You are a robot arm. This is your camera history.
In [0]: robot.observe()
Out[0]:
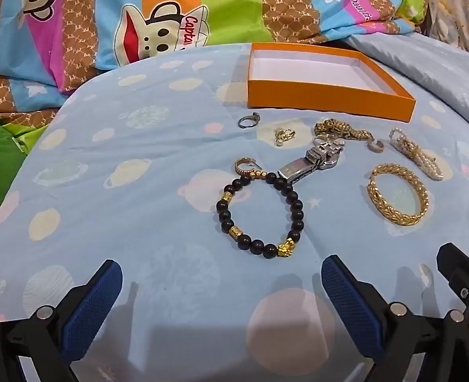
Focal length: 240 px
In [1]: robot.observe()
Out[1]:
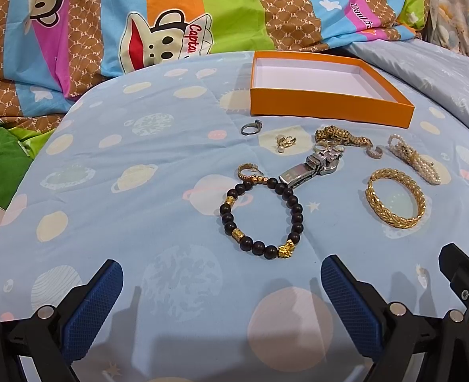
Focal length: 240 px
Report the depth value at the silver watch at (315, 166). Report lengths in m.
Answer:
0.188m
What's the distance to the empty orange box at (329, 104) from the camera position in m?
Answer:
0.244m
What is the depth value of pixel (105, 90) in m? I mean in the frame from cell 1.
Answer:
0.387m
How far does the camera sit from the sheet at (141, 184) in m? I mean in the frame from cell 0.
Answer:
0.184m
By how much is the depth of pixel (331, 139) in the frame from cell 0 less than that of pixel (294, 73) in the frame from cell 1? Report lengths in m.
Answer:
0.156m
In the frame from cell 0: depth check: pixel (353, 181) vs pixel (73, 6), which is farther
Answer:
Pixel (73, 6)
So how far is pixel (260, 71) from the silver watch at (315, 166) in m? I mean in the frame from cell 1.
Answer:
0.263m
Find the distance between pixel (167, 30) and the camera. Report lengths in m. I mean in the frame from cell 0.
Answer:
0.423m
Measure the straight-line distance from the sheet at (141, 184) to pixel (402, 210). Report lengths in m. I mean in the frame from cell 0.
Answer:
0.205m
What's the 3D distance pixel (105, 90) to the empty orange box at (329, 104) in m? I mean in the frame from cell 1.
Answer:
0.388m
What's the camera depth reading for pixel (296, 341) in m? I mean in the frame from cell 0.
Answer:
0.104m
